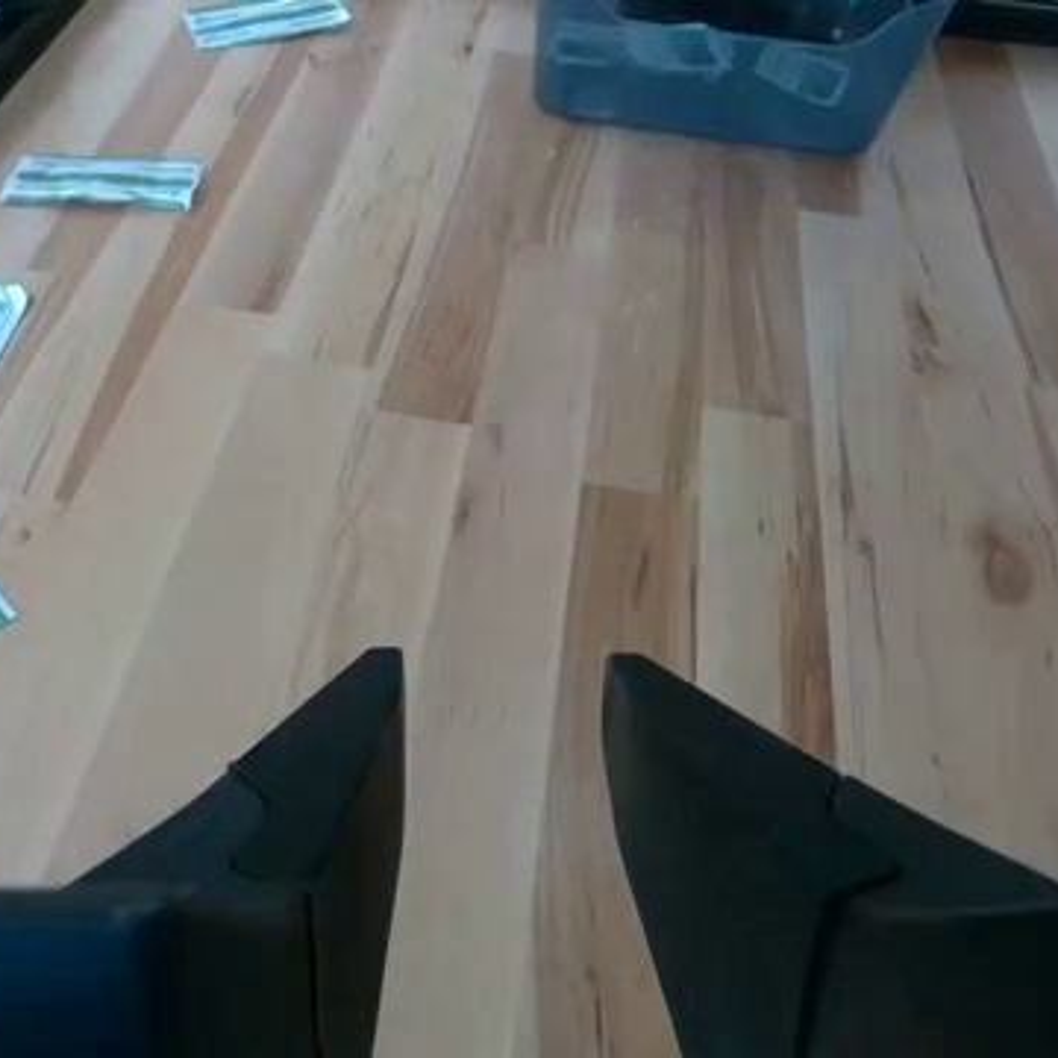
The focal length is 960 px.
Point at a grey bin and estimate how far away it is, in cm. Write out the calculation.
Position in the image: (692, 77)
Endpoints: (536, 77), (906, 77)
Apparent span = 906 - 536 = 370 px
True span ~ 18.2 cm
Depth = focal length * true span / apparent span = 960 * 18.2 / 370 = 47.2 cm
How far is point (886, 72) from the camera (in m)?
0.459
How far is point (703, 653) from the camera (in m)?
0.316
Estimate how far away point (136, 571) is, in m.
0.328
